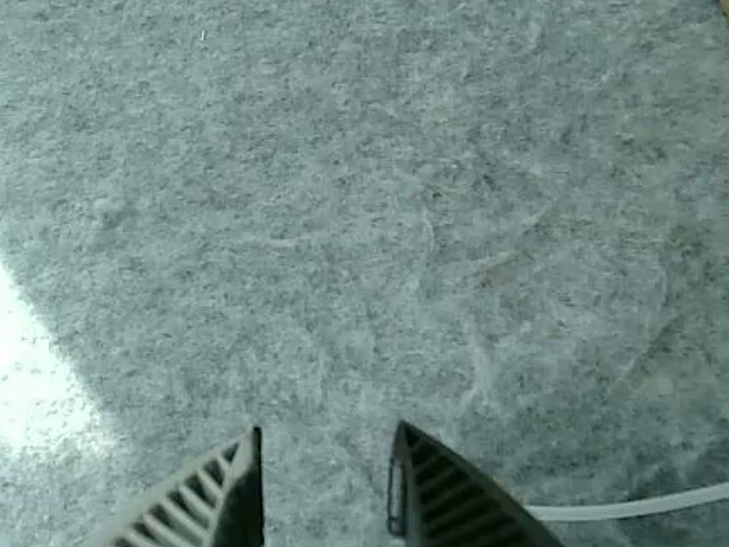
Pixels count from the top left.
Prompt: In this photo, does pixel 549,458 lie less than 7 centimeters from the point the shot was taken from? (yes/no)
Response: No

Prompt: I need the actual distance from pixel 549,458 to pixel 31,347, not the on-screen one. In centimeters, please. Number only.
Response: 15.4

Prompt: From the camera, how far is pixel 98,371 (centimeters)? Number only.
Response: 21.8

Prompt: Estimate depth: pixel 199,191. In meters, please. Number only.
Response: 0.248

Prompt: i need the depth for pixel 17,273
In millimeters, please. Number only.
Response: 244

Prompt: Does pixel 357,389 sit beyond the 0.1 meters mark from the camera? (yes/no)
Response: Yes

